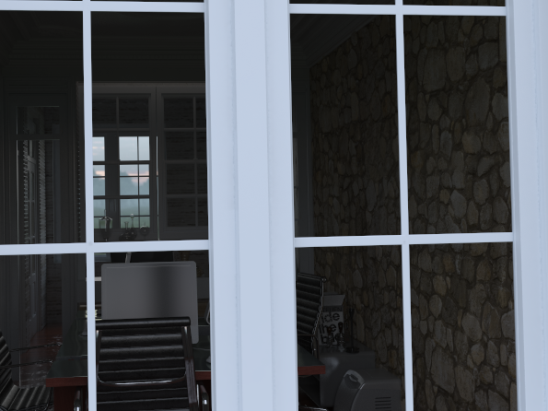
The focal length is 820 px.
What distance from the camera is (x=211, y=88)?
1.85 metres

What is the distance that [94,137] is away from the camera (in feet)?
25.0

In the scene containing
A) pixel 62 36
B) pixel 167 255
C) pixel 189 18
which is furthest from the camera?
pixel 62 36

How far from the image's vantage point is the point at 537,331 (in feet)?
6.50

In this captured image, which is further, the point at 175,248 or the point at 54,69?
the point at 54,69

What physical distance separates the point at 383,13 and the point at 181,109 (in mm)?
5972

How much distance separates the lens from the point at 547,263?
6.47ft

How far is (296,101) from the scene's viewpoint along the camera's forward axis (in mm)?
7616

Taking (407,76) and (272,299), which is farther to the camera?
(407,76)

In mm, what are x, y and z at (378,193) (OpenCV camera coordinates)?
(719, -88, 5696)

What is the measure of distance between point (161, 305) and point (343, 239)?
2.36 metres

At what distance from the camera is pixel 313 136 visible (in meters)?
7.59

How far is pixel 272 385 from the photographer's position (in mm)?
1852

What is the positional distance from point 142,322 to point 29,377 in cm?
430

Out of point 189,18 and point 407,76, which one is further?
point 189,18

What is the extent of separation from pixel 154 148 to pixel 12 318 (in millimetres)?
2018

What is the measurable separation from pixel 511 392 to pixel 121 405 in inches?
69.2

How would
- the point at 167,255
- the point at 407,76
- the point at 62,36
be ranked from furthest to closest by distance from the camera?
the point at 62,36 → the point at 167,255 → the point at 407,76

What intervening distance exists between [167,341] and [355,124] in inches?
124

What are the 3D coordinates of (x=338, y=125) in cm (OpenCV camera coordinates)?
(53, -66, 671)

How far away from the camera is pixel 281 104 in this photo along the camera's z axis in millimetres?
1876

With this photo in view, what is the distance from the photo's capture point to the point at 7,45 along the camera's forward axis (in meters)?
6.79

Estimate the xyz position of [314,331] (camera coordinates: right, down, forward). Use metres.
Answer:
(0.26, 0.82, 5.35)
